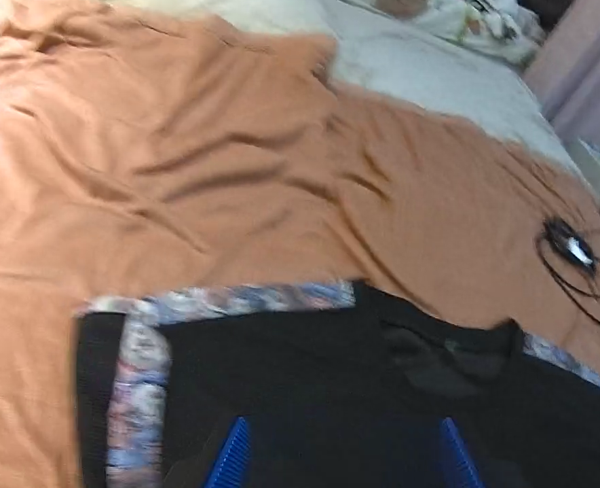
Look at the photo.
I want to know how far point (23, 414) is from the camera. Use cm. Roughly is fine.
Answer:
21
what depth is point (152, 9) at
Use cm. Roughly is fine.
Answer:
53
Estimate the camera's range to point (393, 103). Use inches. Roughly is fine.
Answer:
25
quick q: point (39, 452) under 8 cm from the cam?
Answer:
no
